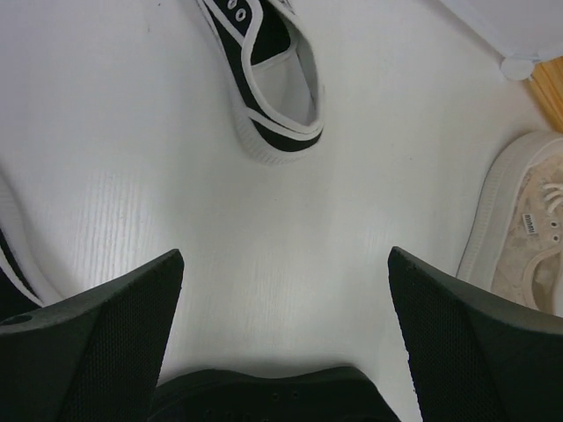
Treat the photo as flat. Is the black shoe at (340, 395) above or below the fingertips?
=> below
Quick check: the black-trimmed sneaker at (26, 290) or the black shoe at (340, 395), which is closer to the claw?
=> black-trimmed sneaker
